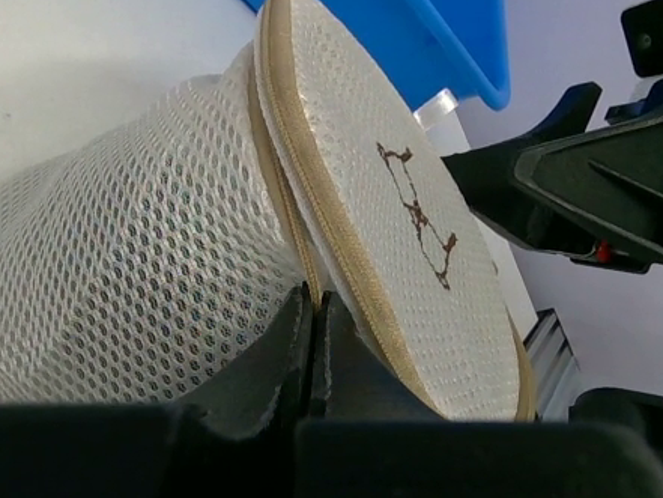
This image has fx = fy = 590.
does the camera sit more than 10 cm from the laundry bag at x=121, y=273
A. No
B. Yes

B.

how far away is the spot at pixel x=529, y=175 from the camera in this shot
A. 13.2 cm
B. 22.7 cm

B.

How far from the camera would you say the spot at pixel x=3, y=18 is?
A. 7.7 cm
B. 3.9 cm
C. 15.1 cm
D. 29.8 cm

D.

